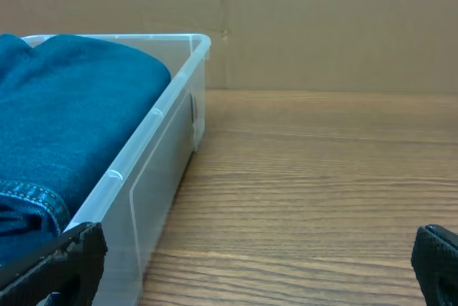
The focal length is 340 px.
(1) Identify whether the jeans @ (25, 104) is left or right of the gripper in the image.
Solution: left
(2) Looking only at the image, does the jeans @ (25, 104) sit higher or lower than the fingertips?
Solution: Higher
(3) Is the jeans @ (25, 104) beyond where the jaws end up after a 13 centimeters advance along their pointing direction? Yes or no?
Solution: Yes
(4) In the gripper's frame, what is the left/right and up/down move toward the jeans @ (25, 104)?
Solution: Left 21.5 centimeters, down 4.3 centimeters
